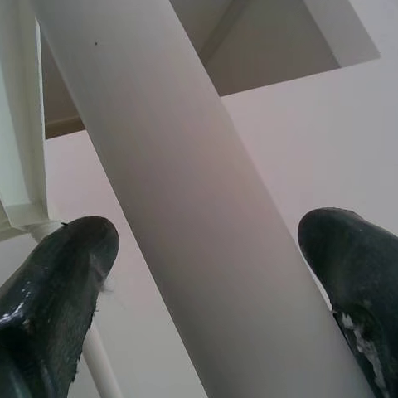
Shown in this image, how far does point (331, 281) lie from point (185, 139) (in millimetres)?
49

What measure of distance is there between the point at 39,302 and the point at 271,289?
0.158 feet

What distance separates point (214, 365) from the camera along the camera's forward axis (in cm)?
7.5

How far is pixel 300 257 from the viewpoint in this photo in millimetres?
86

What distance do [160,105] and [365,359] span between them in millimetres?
71

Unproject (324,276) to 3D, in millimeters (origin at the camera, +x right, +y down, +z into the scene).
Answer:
(31, 19, 85)

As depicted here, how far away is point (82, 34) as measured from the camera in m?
0.083

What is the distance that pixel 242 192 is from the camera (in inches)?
3.25

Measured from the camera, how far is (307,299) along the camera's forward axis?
7.8 centimetres

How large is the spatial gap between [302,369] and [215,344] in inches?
0.72

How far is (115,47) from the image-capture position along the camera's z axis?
84mm

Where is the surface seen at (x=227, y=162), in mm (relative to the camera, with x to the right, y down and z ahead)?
(7, -9, 83)

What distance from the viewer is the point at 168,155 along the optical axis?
8.0cm

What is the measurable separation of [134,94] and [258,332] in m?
0.063

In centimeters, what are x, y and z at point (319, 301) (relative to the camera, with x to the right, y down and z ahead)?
(2.8, 2.4, 8.0)

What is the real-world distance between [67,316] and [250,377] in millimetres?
40

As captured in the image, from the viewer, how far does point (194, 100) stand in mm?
84

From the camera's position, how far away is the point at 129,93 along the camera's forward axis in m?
0.082
